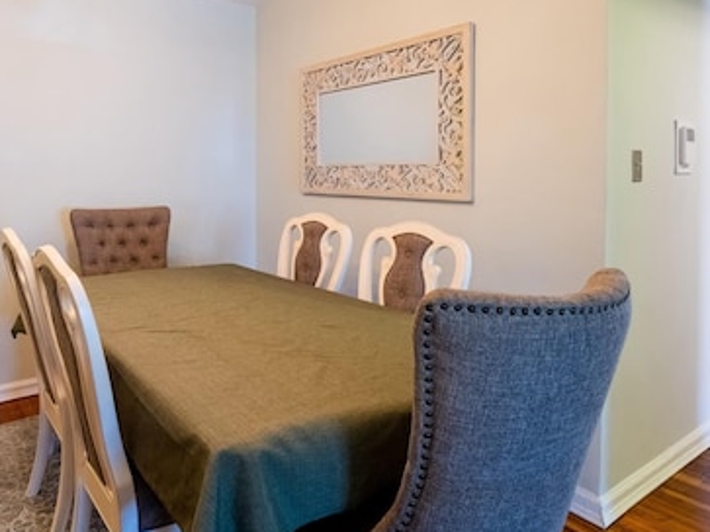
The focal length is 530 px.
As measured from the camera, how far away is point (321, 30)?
297cm

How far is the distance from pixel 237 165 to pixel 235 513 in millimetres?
2877

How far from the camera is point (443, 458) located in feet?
2.73

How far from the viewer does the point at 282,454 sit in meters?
0.93

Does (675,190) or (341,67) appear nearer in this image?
(675,190)

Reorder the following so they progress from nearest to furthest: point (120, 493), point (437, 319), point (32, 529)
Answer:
point (437, 319) < point (120, 493) < point (32, 529)

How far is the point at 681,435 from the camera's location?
8.62 feet

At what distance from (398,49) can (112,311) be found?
1777mm

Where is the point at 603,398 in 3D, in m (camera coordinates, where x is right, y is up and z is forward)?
(0.37, -0.20, 0.96)

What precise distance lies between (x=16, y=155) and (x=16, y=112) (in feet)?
0.76

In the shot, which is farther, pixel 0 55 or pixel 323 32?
pixel 323 32

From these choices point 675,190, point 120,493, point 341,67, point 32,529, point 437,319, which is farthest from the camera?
point 341,67

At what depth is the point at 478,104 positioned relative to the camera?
2.28m

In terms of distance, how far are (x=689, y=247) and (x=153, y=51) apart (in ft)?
9.43

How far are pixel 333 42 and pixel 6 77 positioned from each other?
178 centimetres

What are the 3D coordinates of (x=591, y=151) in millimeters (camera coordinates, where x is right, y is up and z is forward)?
(779, 402, 1996)

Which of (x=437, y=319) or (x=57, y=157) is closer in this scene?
(x=437, y=319)

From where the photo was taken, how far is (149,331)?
4.85 feet

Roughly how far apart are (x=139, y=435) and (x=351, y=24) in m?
2.40

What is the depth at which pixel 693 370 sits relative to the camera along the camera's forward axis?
2.67 metres

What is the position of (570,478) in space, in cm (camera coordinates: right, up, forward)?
(33, -34, 99)

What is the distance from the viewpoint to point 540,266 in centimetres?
219

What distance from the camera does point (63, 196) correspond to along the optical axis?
9.01 feet
